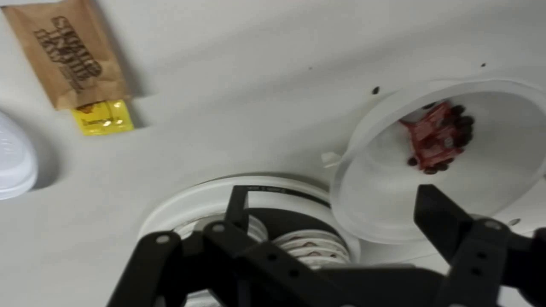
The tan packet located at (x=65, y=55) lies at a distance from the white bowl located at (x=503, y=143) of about 31.6 centimetres.
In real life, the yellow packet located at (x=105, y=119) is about 3.7 centimetres long.
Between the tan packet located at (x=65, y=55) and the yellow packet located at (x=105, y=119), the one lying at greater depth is the yellow packet.
